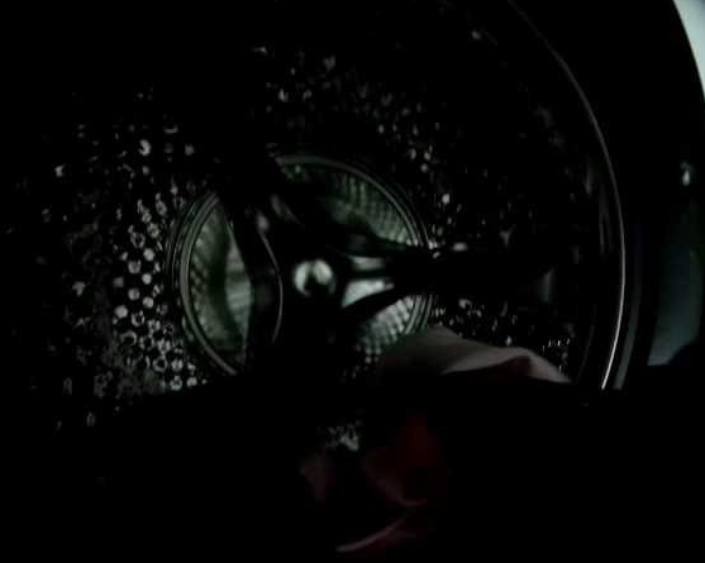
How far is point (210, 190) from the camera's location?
27.2 centimetres

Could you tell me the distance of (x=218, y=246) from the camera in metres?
0.30

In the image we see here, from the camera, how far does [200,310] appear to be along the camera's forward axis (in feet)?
0.99

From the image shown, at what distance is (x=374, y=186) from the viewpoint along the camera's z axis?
374 mm

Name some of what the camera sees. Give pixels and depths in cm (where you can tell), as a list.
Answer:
- cloth (460, 358)
- drum (303, 276): 37.0 cm

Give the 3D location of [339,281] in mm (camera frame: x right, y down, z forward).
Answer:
(-26, 0, 390)

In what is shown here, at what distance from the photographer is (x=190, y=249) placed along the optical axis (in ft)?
0.94

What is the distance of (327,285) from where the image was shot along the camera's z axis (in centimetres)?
38.4

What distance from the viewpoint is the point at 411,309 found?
1.379 ft

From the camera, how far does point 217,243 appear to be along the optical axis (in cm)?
30.0
